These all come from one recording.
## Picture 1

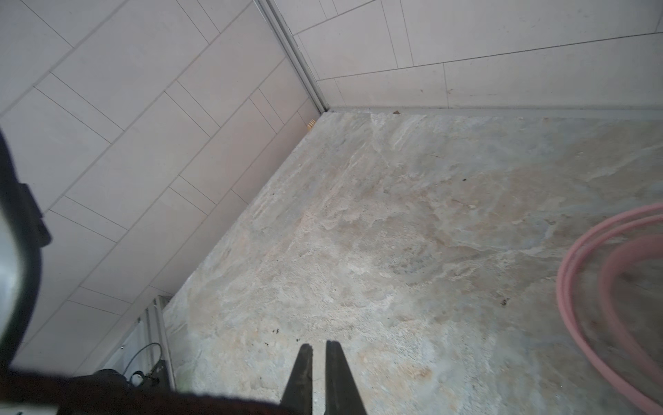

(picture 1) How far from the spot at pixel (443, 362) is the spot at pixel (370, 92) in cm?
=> ~57.2 centimetres
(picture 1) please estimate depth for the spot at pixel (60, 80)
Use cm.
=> ~44.4 centimetres
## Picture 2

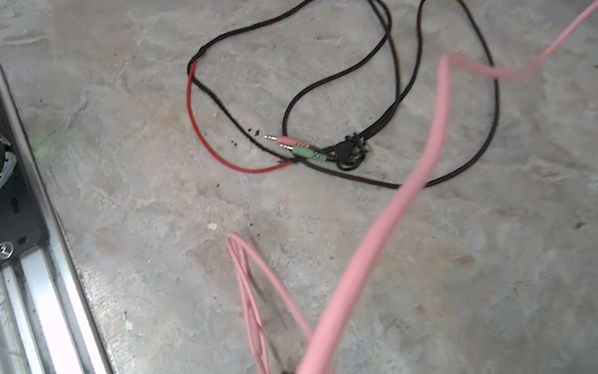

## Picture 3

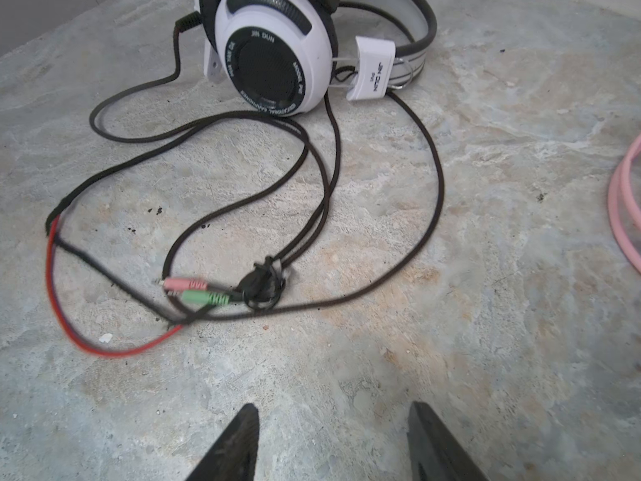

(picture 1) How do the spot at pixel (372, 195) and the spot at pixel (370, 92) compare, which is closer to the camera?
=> the spot at pixel (372, 195)
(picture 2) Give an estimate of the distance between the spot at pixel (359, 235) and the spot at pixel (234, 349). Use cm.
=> ~14.9 centimetres
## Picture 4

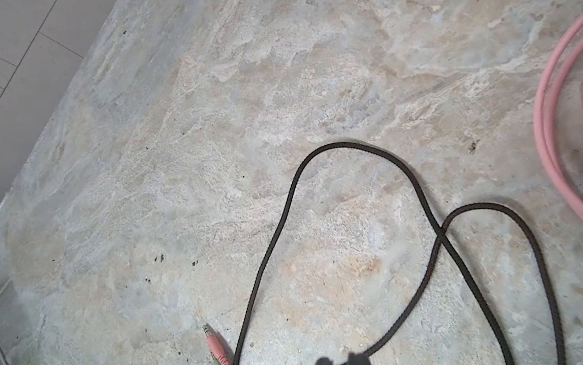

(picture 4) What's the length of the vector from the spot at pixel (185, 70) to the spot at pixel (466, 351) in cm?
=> ~41.6 centimetres
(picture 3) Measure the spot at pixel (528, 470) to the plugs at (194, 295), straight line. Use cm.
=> ~23.5 centimetres
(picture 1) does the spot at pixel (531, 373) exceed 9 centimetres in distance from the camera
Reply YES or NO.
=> YES
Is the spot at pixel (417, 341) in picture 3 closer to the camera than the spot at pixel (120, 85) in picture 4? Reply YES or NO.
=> YES
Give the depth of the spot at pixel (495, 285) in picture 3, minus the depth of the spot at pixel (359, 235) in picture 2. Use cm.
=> -20.6 centimetres
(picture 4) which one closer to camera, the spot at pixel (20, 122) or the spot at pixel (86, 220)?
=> the spot at pixel (86, 220)
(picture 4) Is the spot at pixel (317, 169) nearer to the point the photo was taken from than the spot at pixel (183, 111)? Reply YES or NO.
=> YES
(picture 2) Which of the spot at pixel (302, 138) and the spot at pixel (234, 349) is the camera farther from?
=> the spot at pixel (302, 138)
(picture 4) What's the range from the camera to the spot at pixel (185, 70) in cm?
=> ~45.4 centimetres
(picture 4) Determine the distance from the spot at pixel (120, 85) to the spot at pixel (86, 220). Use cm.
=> ~17.6 centimetres
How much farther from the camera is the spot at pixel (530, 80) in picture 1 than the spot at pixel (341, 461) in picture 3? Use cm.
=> 20.5 centimetres
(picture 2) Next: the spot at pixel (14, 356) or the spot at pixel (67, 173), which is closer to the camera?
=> the spot at pixel (14, 356)
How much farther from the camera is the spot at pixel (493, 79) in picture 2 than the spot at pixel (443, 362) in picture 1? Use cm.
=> 20.2 centimetres
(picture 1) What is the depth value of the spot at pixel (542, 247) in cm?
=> ~26.7 centimetres
